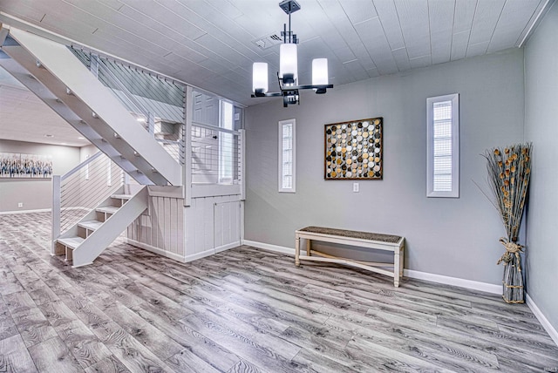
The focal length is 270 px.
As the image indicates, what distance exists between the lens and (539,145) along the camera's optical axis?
2328 millimetres

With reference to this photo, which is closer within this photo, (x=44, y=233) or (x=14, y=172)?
(x=44, y=233)

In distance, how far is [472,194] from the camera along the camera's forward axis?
292 cm

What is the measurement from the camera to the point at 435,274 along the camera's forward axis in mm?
3146

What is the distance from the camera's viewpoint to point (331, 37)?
2535mm

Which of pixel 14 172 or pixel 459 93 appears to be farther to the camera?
pixel 14 172

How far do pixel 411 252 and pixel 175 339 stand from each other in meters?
2.73

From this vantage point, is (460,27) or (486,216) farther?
(486,216)

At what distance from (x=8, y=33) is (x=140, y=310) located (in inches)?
108

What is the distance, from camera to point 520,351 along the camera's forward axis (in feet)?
6.20

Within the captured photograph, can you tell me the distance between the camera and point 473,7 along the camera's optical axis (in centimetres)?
209

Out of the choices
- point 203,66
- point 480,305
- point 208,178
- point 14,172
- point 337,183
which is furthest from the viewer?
point 14,172

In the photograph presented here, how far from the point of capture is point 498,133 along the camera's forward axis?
280 centimetres

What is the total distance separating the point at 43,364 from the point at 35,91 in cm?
300

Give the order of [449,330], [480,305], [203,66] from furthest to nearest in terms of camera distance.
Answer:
[203,66] → [480,305] → [449,330]

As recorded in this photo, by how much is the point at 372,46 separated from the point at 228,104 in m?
2.97

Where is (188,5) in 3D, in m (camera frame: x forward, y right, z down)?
(2.09, -0.70, -1.41)

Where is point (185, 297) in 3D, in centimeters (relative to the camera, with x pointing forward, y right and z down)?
(273, -95, 113)

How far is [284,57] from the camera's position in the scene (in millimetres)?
1966

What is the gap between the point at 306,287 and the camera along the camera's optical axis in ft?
9.89

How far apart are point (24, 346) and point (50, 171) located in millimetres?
10062

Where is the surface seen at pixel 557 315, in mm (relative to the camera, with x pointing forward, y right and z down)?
(1968, 2041, 942)

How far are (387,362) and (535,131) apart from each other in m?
2.37
